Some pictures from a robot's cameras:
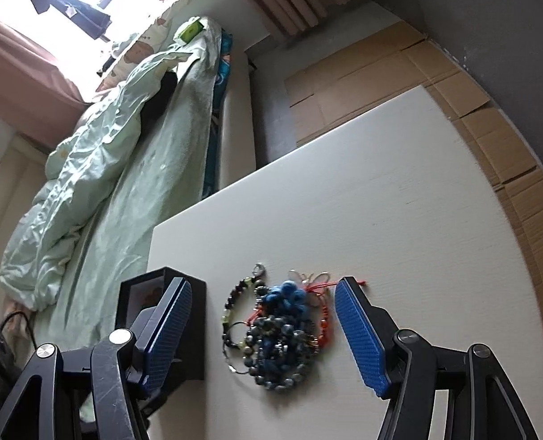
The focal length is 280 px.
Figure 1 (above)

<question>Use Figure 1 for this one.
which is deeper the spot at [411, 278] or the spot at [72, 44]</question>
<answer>The spot at [72, 44]</answer>
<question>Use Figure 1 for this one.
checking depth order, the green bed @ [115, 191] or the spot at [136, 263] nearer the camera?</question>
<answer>The spot at [136, 263]</answer>
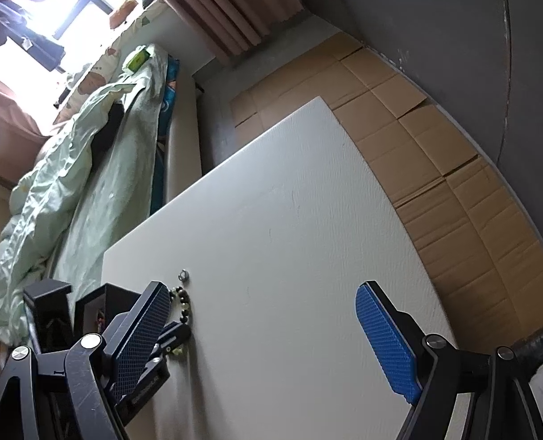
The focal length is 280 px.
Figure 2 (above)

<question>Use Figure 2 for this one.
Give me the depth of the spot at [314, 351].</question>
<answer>181 millimetres</answer>
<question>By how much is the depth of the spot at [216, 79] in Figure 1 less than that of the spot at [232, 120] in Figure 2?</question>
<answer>302 millimetres</answer>
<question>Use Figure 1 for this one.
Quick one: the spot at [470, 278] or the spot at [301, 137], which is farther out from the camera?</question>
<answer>The spot at [301, 137]</answer>
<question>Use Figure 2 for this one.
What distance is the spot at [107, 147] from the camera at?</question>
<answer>709 millimetres</answer>
